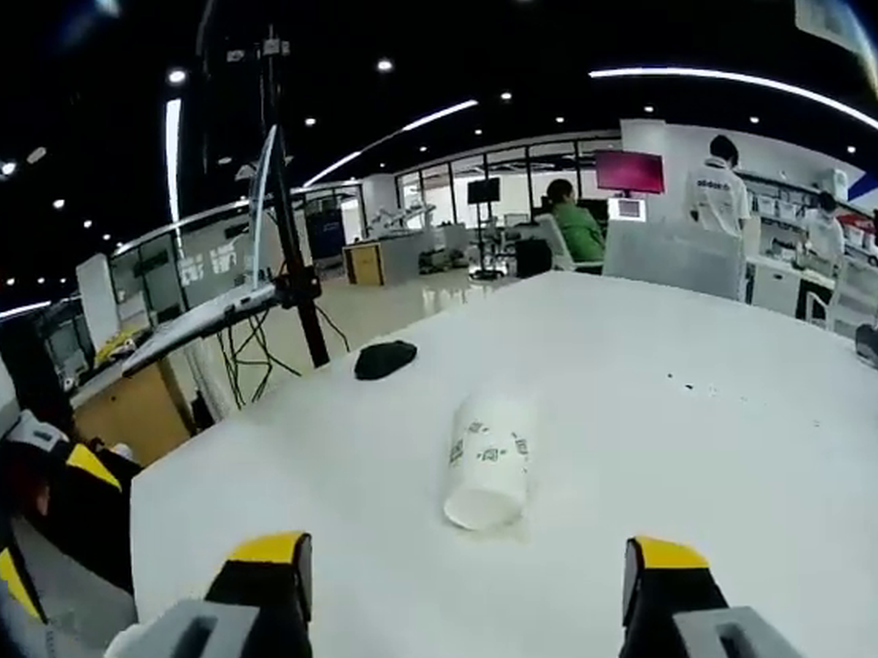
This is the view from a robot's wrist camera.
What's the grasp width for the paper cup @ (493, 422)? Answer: 5.3 cm
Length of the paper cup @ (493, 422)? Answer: 10.6 cm
